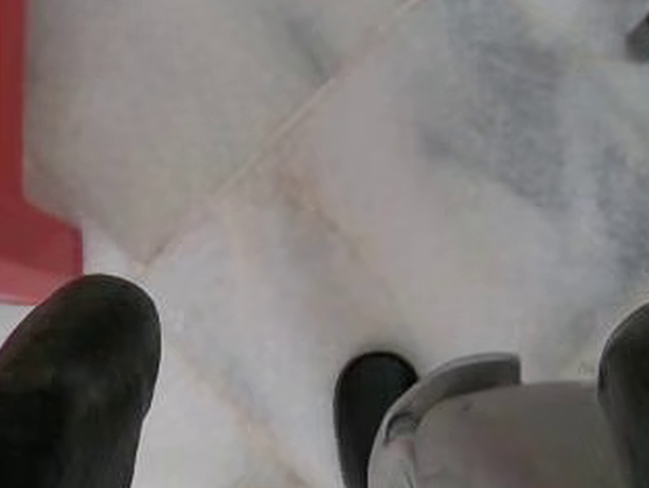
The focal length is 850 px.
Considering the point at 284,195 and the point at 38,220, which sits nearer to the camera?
the point at 38,220

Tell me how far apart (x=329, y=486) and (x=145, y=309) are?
0.551 m

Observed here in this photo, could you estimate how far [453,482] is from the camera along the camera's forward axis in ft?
0.787

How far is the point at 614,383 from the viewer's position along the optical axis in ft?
0.322

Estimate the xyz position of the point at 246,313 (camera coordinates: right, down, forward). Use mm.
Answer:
(-60, 53, 634)

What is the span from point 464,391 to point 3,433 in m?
0.286

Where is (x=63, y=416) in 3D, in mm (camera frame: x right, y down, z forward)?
(-22, 15, 70)

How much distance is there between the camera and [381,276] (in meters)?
0.634

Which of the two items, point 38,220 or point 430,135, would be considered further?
point 430,135

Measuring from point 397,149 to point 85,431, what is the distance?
578mm

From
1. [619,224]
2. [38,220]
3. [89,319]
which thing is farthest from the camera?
[619,224]

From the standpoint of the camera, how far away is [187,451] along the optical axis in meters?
0.627

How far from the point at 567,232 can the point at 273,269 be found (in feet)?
0.724

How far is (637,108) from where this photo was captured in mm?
636

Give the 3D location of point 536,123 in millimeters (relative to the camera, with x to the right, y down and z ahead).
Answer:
(156, -88, 638)

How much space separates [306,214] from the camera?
0.638m

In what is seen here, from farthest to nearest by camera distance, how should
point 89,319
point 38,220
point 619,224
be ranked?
point 619,224 > point 38,220 > point 89,319

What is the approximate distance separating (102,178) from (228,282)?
123mm

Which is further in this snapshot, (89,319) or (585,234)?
(585,234)

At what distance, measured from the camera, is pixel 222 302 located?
24.98 inches

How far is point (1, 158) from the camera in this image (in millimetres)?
529

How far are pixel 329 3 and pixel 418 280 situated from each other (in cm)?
21.7

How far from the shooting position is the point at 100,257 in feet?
2.100
